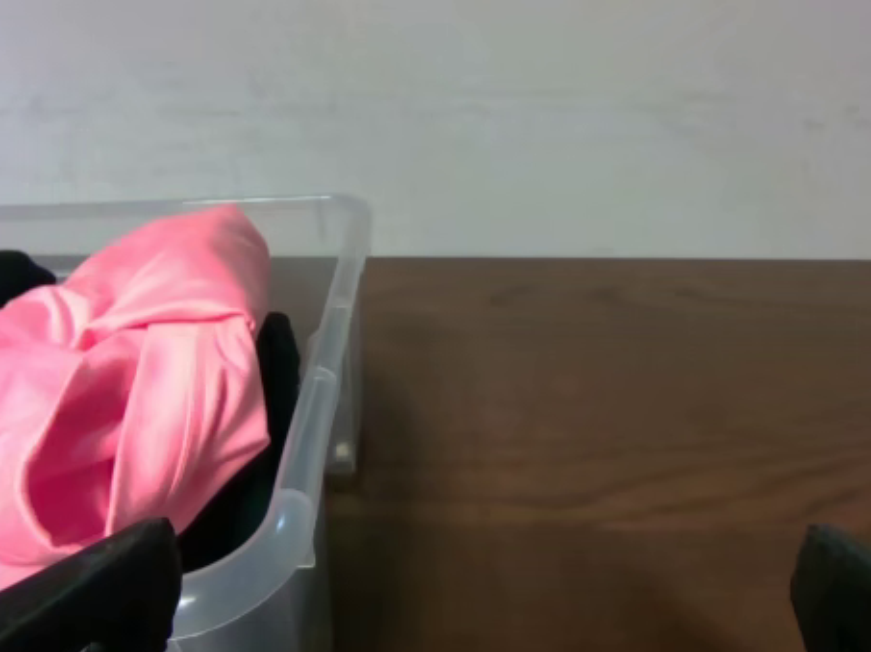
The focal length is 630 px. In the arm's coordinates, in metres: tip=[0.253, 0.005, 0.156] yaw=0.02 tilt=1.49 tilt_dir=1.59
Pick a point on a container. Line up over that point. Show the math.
Container: at (270, 645)
Going straight down, the gripper lands: below the image
Error right in the image ≈ -0.067 m
Error up in the image ≈ 0.049 m
Image right, in the arm's axes = (cos(yaw), sin(yaw)) = (cos(0.02), sin(0.02)) = (1.000, 0.020)
Image up, in the arm's axes = (-sin(yaw), cos(yaw)) = (-0.020, 1.000)
Move = error right * image right + error up * image up = -0.067 * (1.000, 0.020) + 0.049 * (-0.020, 1.000) = (-0.068, 0.048) m
Goal = tip + move = (0.253, 0.005) + (-0.068, 0.048) = (0.185, 0.053) m
Length of the move = sqrt((-0.068)^2 + 0.048^2) = 0.083 m
Lined up before the move (within 0.02 m)? 0.083 >= 0.02, so no
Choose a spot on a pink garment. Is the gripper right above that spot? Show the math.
Pink garment: at (70, 404)
Going straight down, the gripper lands: below the image
Error right in the image ≈ -0.105 m
Error up in the image ≈ 0.062 m
Image right, in the arm's axes = (cos(yaw), sin(yaw)) = (cos(0.02), sin(0.02)) = (1.000, 0.020)
Image up, in the arm's axes = (-sin(yaw), cos(yaw)) = (-0.020, 1.000)
Move = error right * image right + error up * image up = -0.105 * (1.000, 0.020) + 0.062 * (-0.020, 1.000) = (-0.106, 0.060) m
Goal = tip + move = (0.253, 0.005) + (-0.106, 0.060) = (0.147, 0.065) m
Length of the move = sqrt((-0.106)^2 + 0.060^2) = 0.122 m
Lined up (within 0.02 m)? 0.122 >= 0.02, so no
